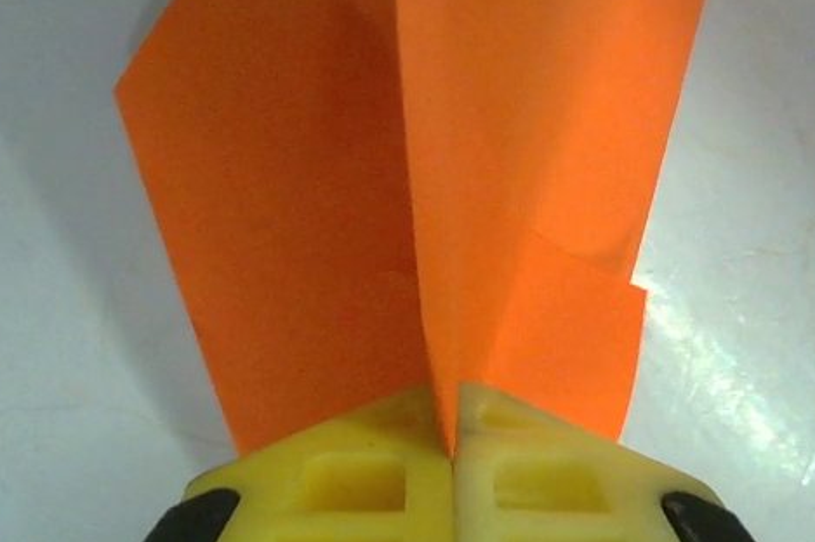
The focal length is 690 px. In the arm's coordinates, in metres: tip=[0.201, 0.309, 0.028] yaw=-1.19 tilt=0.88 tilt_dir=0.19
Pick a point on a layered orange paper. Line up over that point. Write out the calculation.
Layered orange paper: at (400, 99)
Spot straight below the gripper: (426, 422)
Gap right in the image ≈ -0.007 m
Gap up in the image ≈ 0.055 m
Image right, in the arm's axes = (cos(yaw), sin(yaw)) = (cos(-1.19), sin(-1.19)) = (0.372, -0.928)
Image up, in the arm's axes = (-sin(yaw), cos(yaw)) = (0.928, 0.372)
Move = gap right × image right + gap up × image up = -0.007 × (0.372, -0.928) + 0.055 × (0.928, 0.372) = (0.048, 0.027) m
Goal = tip + move = (0.201, 0.309) + (0.048, 0.027) = (0.249, 0.336) m
Distance to move = √(0.048² + 0.027²) = 0.055 m
Already lined up (within 0.02 m)? 0.055 ≥ 0.02, so no
